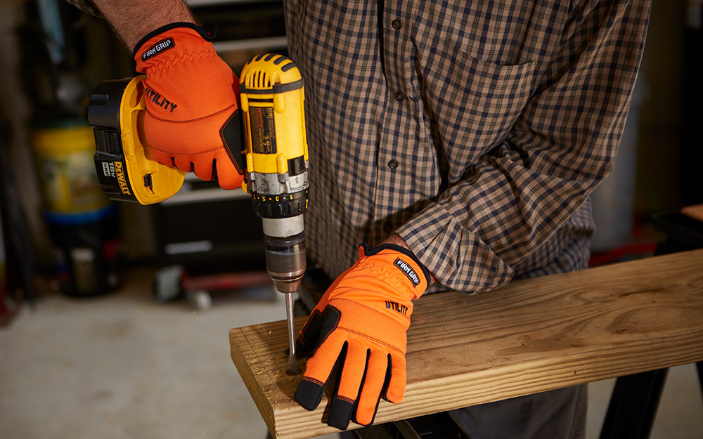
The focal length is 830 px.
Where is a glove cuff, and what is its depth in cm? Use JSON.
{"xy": [174, 48], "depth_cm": 87.2}
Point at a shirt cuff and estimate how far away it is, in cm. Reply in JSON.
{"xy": [453, 251], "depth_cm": 91.7}
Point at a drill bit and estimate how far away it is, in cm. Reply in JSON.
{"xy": [291, 334], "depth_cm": 82.8}
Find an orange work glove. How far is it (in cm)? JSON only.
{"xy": [363, 334], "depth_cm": 81.2}
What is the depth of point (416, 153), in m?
0.986
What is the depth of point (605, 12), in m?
0.874
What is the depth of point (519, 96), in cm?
94.0
